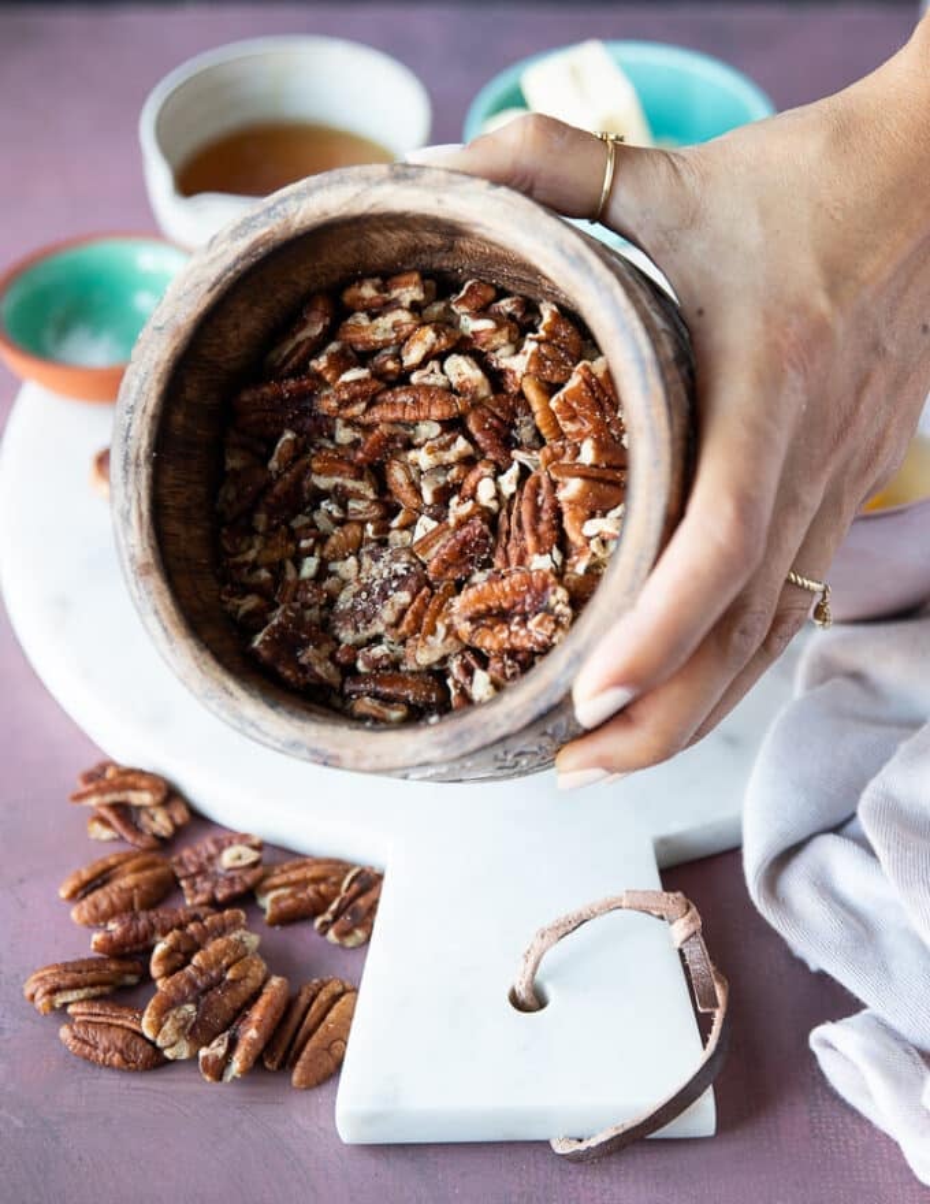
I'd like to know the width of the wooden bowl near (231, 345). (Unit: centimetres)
~12.8 cm
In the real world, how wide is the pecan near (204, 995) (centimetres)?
~1.7 cm
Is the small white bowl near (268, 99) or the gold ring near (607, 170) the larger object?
the small white bowl
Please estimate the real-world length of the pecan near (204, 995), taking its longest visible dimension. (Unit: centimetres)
~3.4 cm
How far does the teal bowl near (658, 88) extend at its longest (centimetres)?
~9.6 cm
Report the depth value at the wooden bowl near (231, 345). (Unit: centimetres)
~47.2 cm
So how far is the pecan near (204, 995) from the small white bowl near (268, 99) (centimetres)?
~32.4 cm
